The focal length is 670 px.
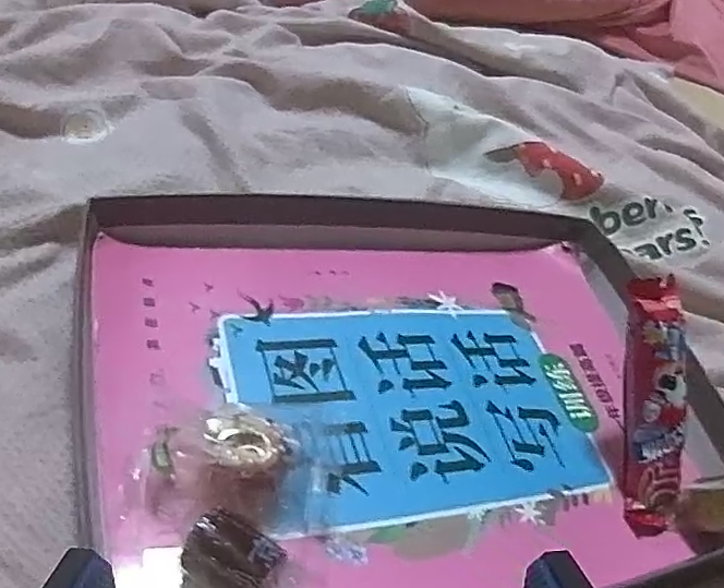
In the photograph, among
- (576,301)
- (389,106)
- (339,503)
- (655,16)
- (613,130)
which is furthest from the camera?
(655,16)

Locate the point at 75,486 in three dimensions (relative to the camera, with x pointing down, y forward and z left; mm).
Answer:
(69, 225, 106)

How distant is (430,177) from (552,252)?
0.099 m

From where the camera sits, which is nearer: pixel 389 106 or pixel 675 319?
pixel 675 319

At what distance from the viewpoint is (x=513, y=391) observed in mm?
323

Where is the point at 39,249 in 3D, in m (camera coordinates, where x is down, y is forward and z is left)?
(-0.026, 0.307, 0.159)

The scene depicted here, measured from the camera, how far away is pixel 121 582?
0.663 ft

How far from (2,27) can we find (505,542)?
0.490m

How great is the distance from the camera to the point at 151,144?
0.393 m

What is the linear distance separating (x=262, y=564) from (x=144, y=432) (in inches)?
3.20

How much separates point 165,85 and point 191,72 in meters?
0.049

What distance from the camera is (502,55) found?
0.599 metres

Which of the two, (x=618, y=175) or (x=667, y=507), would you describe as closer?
(x=667, y=507)

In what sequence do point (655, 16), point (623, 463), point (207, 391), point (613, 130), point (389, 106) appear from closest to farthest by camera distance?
point (207, 391), point (623, 463), point (389, 106), point (613, 130), point (655, 16)

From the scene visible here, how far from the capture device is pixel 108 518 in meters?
0.218

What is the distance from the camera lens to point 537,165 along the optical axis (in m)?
0.466

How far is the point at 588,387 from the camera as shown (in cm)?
34.0

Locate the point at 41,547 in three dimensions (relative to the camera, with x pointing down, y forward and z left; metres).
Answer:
(0.085, 0.202, 0.111)

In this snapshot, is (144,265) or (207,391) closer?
(207,391)

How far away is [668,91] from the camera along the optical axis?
2.128 ft

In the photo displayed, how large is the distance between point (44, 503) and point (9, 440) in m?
0.033

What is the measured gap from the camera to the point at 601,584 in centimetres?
25.1

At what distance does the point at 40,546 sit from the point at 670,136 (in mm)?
614
